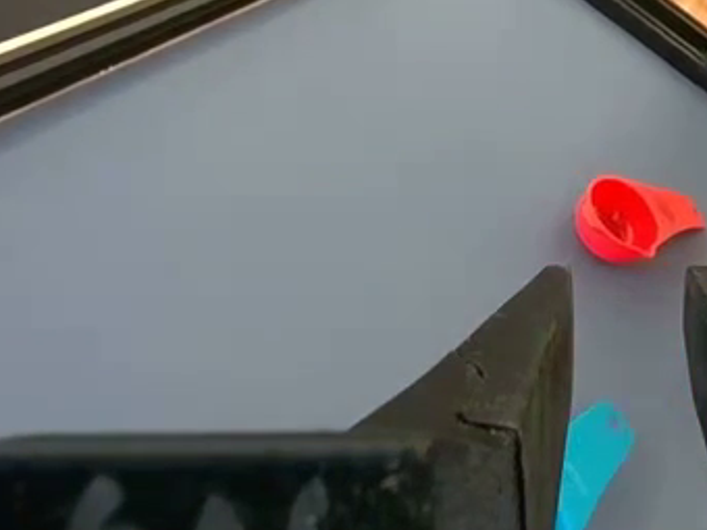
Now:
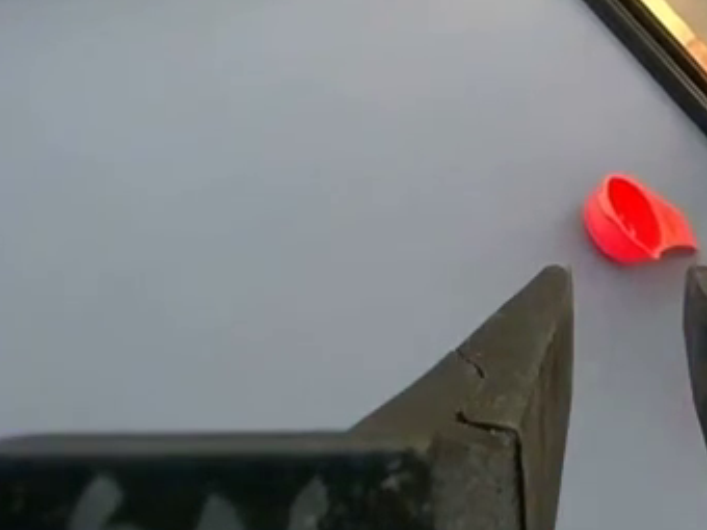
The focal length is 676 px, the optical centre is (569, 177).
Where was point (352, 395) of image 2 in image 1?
hidden
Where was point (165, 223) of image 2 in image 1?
[158, 350]
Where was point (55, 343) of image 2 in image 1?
hidden
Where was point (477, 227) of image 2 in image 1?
[466, 266]
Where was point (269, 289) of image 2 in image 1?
[267, 388]
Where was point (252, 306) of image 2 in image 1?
[253, 409]
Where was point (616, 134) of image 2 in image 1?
[606, 120]
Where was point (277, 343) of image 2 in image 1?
hidden
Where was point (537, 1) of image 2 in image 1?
out of view
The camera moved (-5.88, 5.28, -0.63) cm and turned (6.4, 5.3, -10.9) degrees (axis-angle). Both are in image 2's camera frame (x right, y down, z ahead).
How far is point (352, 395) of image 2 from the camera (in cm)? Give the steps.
Match in image 1: hidden, so can't triangulate
Depth by eye ≈ 29.5 cm
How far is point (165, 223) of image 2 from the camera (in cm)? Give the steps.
Match in image 1: (158, 350)
Lens distortion: small
Without the rotation = (158, 350) rotated by (-6.4, -5.3, 10.9) degrees = (16, 351)
Disparity in x = 16 - 165 = -149 px
Pixels from centre = 16 - 569 = -553 px
Depth = (focal length * move right - pixels from centre * move ahead) / disparity = (676 * (-5.88) - (-553) * (-0.63)) / (-149) = (-3974.88 - 348.39) / (-149) = -4323.27 / (-149) = 29.0 cm
